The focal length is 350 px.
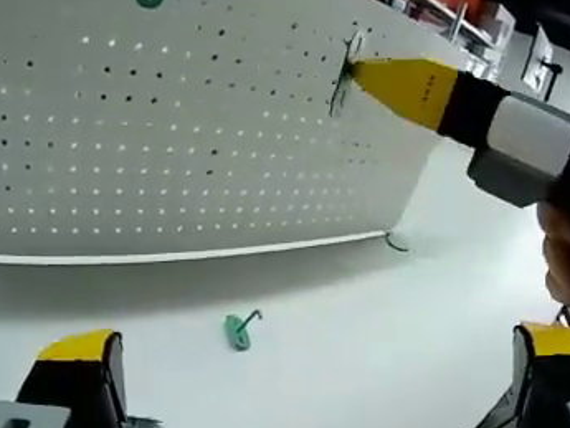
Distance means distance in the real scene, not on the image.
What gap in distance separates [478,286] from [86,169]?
64.6cm

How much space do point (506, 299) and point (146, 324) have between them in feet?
1.977

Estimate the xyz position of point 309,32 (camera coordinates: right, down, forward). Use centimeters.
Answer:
(2.5, -19.6, 34.3)

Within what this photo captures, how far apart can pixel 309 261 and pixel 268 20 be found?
1.123 feet

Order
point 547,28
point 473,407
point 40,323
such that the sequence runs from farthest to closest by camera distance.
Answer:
1. point 547,28
2. point 473,407
3. point 40,323

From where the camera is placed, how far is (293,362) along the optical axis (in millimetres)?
357

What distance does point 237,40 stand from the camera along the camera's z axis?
12.33 inches

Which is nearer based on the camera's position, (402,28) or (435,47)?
(402,28)

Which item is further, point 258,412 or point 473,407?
point 473,407

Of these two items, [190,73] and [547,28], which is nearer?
[190,73]

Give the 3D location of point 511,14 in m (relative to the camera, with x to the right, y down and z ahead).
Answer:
(3.371, -2.910, 3.778)

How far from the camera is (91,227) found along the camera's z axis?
356mm

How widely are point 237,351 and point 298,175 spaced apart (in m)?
0.235

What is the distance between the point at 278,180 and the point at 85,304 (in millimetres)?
282

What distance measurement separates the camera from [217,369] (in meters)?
0.324

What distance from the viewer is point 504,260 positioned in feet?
2.288

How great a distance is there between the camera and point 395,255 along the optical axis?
604mm

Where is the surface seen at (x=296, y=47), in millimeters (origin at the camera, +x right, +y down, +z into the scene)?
(10, -179, 347)

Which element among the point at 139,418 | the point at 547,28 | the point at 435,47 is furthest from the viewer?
the point at 547,28

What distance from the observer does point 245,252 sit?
494mm

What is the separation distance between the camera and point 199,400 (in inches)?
11.31

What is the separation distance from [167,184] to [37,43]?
0.207 meters

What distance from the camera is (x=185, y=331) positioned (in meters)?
0.353
